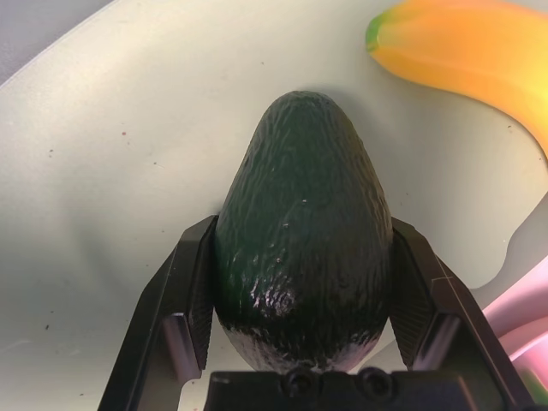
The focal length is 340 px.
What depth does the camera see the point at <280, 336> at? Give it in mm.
86 mm.

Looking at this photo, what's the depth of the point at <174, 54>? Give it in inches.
4.5 in.

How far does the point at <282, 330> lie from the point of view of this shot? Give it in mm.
85 mm.

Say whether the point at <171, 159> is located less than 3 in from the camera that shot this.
No.

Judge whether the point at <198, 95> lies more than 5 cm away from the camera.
Yes.

